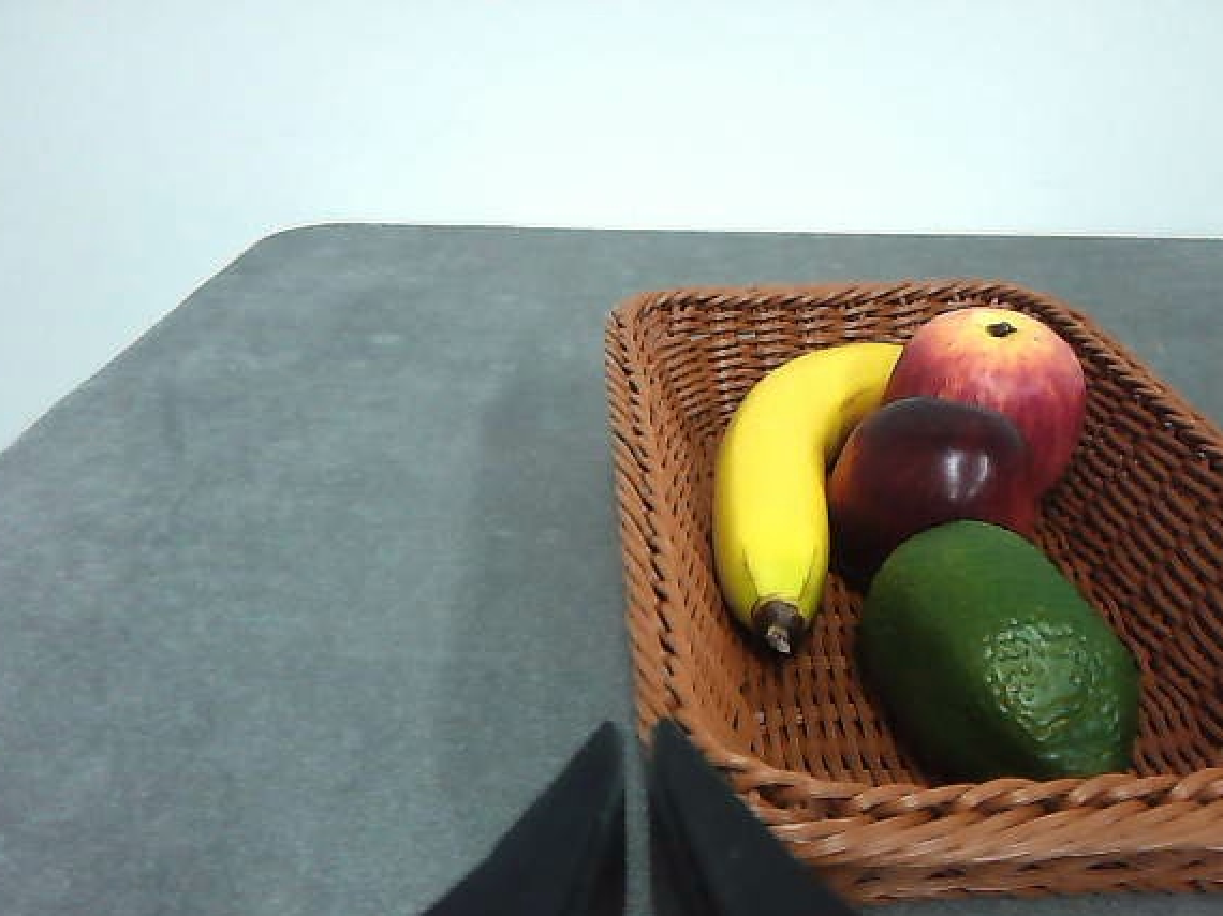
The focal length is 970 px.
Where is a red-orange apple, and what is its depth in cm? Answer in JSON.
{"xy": [992, 372], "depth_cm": 33.6}
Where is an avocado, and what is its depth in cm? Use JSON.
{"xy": [998, 655], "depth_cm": 23.8}
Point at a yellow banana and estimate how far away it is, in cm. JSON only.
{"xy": [777, 485], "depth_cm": 32.0}
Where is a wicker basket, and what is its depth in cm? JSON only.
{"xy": [666, 518], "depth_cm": 28.0}
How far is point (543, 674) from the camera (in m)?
0.31
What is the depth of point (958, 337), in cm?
35.0
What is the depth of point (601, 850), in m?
0.10
